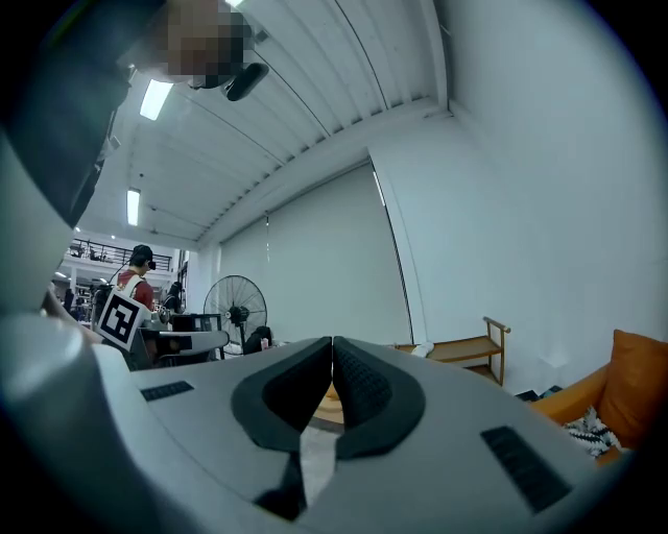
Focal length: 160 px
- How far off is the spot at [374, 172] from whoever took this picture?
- Somewhere near 1.55 m.
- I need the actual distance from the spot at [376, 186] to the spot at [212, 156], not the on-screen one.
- Around 2.02 m, point to point.
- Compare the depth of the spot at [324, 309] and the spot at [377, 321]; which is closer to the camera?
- Should be the spot at [377, 321].
